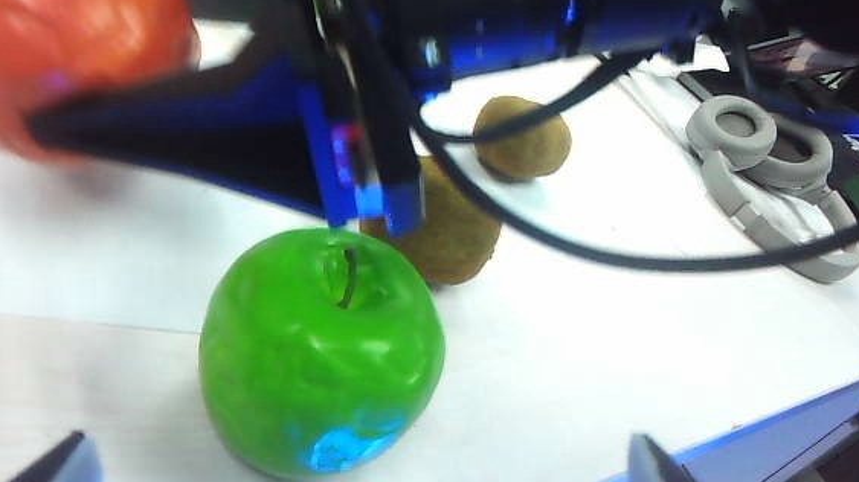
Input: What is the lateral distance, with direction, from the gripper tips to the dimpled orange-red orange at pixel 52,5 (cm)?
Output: 8.6 cm left.
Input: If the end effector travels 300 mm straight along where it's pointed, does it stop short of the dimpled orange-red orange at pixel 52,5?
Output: no
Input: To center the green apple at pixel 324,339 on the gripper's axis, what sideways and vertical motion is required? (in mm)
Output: Move 22 mm left and 66 mm down.
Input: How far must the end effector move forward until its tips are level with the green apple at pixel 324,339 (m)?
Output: Around 0.090 m forward.
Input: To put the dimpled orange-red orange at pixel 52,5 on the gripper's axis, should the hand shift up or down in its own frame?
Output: You'd move up.
